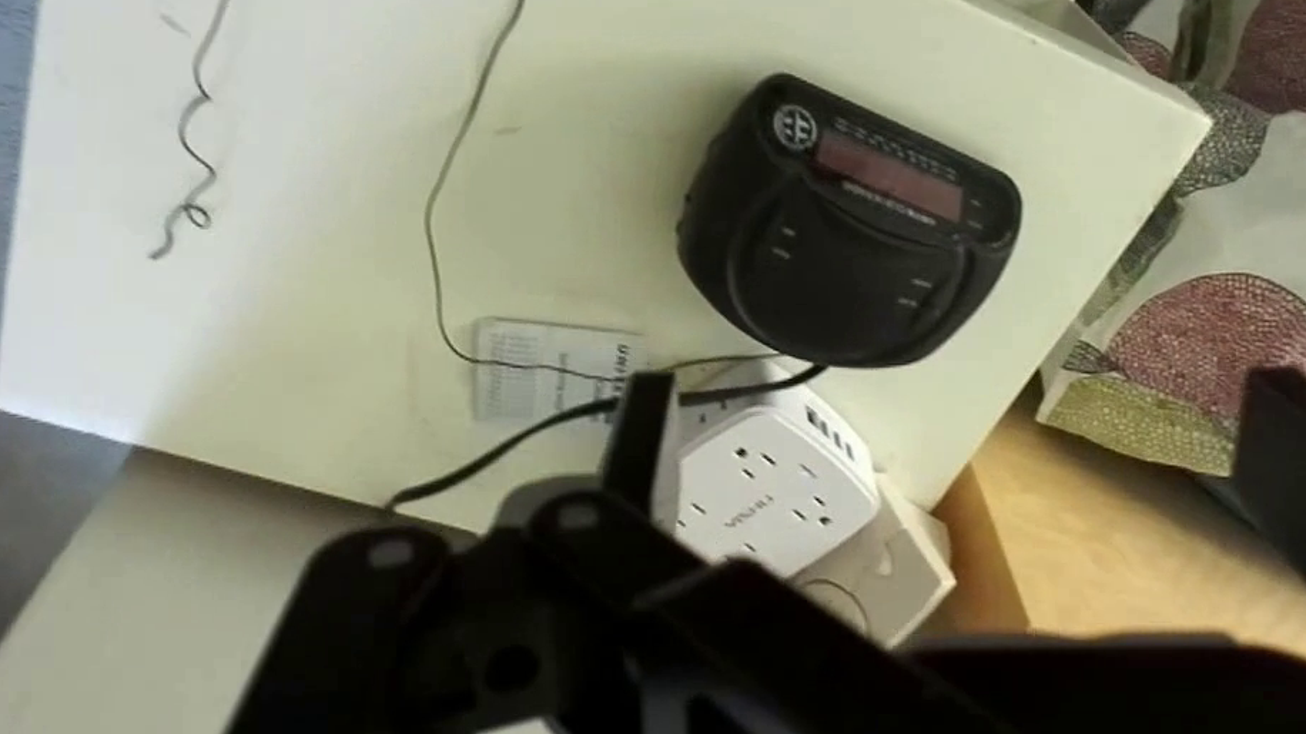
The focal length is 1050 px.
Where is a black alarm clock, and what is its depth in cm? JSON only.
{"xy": [854, 227], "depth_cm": 41.3}
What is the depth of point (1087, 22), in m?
0.533
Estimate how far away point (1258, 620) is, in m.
0.592
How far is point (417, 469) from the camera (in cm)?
52.9
